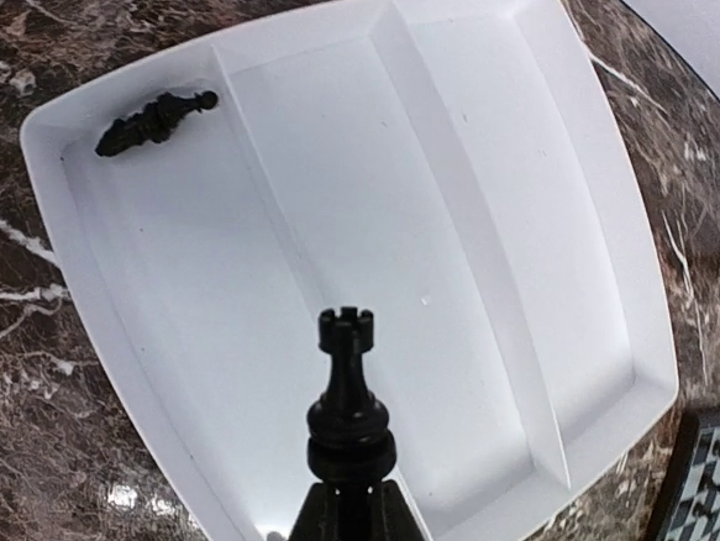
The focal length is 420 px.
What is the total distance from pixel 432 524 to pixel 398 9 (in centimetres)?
25.6

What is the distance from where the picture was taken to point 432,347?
0.648 feet

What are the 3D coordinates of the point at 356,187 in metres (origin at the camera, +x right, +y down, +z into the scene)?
(-0.002, -0.037, 0.187)

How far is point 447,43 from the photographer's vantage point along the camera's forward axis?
20.0 cm

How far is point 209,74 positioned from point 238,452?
0.163 m

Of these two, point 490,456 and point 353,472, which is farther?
point 490,456

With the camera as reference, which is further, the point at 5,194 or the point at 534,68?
the point at 534,68

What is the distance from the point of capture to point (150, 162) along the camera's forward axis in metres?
0.160

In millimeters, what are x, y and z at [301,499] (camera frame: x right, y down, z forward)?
(-26, 107, 177)

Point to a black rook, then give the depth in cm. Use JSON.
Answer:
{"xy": [348, 377], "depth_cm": 8.2}

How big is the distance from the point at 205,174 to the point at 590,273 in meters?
0.216

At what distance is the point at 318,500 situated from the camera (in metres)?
0.079

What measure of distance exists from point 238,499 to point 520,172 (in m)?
0.215

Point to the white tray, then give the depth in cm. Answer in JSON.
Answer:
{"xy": [479, 198], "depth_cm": 19.7}

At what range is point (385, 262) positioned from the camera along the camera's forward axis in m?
0.191

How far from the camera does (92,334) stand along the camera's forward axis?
0.122m

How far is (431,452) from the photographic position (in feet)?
0.649

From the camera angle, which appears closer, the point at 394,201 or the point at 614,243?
the point at 394,201

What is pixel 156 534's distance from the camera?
0.159 meters
